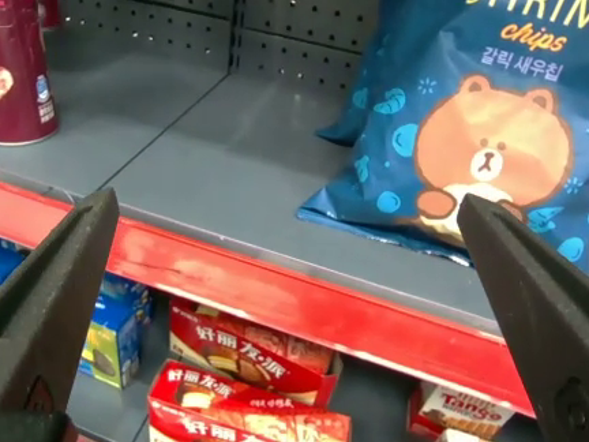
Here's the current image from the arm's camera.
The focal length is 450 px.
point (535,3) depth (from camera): 0.252 metres
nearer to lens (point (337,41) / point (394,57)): Point (394,57)
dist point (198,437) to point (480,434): 0.371 metres
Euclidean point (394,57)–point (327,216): 0.116 metres
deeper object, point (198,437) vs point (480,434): Point (480,434)
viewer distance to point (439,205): 0.287 metres
